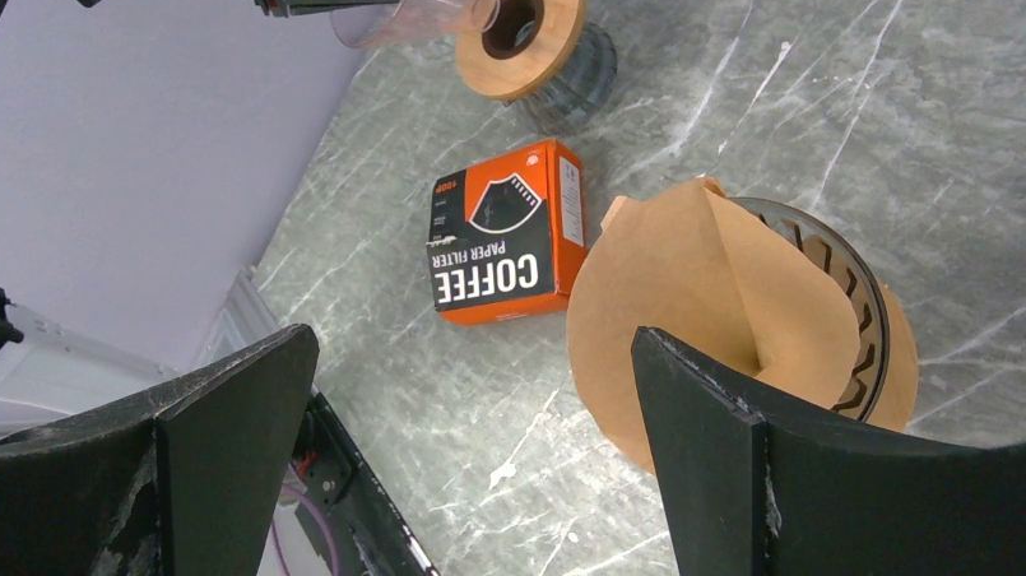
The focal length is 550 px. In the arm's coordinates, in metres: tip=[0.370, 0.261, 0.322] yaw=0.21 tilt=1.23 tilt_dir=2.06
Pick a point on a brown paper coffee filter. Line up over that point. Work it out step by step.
Brown paper coffee filter: at (693, 273)
Spot straight below the gripper: (758, 386)
Offset right in the image ≈ 0.022 m (measured parallel to the ground, though from here the point appears left of the landing spot)
Offset up in the image ≈ 0.039 m
Image right, in the arm's axes = (cos(yaw), sin(yaw)) = (cos(0.21), sin(0.21)) = (0.978, 0.208)
Image up, in the arm's axes = (-sin(yaw), cos(yaw)) = (-0.208, 0.978)
Move = offset right · image right + offset up · image up = 0.022 · (0.978, 0.208) + 0.039 · (-0.208, 0.978) = (0.013, 0.043) m
New position = tip + move = (0.370, 0.261) + (0.013, 0.043) = (0.383, 0.304) m
Distance to move = √(0.013² + 0.043²) = 0.045 m
Already lined up (within 0.02 m)? 0.045 ≥ 0.02, so no
